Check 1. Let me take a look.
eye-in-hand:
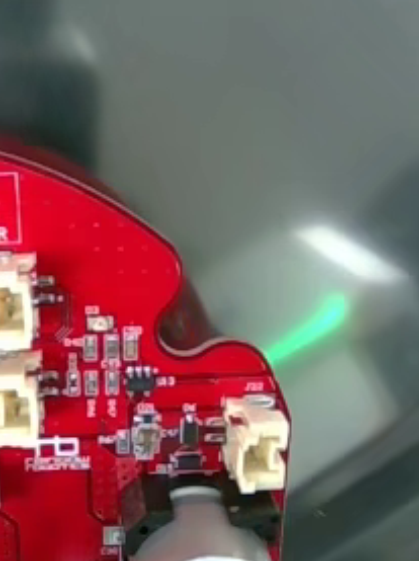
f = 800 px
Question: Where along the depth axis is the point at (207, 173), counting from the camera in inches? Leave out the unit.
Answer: 4.2

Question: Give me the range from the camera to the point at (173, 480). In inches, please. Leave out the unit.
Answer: 3.8

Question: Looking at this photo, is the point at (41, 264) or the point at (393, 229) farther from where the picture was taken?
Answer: point at (393, 229)

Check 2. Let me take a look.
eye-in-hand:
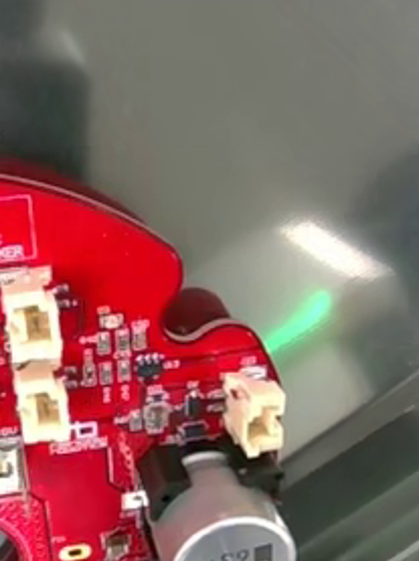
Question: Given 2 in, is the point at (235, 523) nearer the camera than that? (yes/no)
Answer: No.

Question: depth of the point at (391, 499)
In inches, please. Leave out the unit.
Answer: 4.9

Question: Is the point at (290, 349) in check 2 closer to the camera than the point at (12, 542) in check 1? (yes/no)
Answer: No.

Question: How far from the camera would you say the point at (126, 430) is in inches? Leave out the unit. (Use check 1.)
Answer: 3.7

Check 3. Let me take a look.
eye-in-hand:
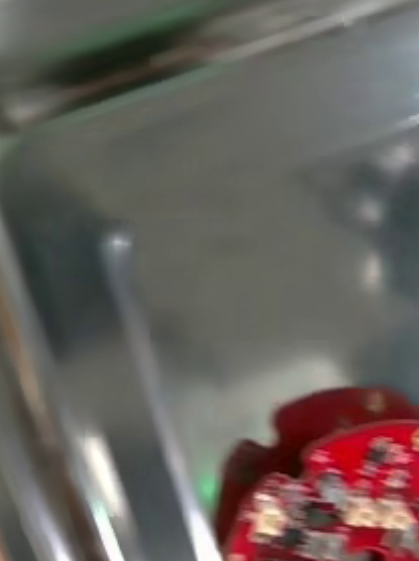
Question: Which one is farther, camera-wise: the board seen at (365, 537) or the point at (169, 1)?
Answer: board seen at (365, 537)

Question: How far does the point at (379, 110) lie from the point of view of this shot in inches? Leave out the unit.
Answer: 9.0

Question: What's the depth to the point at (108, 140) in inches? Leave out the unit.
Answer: 8.3

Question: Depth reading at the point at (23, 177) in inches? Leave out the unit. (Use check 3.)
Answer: 8.1

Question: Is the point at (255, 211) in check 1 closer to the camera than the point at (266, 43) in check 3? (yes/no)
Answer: Yes.

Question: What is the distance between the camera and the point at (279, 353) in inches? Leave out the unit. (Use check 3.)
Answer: 9.2

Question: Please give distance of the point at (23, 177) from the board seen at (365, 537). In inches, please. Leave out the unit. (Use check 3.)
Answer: 5.7

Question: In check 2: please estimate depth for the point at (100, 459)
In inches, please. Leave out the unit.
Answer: 3.9

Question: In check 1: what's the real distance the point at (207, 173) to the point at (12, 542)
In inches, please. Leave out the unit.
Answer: 2.1

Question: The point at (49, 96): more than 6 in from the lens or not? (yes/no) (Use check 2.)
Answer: No.

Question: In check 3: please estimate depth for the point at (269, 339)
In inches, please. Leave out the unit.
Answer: 9.1

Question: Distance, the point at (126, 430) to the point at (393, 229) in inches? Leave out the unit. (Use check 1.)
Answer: 1.9

